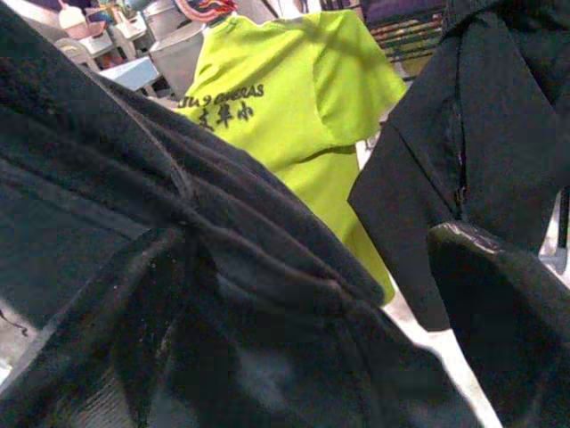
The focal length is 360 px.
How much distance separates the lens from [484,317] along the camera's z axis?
7.5cm

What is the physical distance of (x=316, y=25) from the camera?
502 millimetres

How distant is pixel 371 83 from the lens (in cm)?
56.4

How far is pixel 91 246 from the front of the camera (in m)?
0.094

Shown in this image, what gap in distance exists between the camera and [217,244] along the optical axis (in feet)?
0.348

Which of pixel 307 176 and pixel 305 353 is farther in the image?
pixel 307 176

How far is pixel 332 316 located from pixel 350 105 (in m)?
0.474

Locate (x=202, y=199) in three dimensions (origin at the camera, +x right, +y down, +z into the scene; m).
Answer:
(-0.024, -0.003, 0.107)

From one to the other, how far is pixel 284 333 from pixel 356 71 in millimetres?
506

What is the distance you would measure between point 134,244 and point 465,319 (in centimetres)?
7.8

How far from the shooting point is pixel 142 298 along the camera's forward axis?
0.069 metres

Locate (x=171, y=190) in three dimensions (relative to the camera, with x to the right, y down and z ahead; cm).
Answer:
(-3.1, -0.6, 10.0)

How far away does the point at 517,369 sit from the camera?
0.066 m

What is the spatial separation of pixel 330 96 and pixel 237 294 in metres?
0.477

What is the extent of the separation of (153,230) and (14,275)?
3.9 centimetres

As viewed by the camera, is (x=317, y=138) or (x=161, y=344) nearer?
(x=161, y=344)

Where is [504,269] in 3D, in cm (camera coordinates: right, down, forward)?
(4.3, 1.1, 6.9)

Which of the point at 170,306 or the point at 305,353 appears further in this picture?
the point at 305,353

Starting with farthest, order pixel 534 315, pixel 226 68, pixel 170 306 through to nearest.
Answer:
1. pixel 226 68
2. pixel 170 306
3. pixel 534 315

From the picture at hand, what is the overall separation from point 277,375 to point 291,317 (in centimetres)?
1.9

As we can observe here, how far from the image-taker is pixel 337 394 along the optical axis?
0.124 meters

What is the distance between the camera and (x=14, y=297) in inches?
3.58

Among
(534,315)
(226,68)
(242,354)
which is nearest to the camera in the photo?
(534,315)
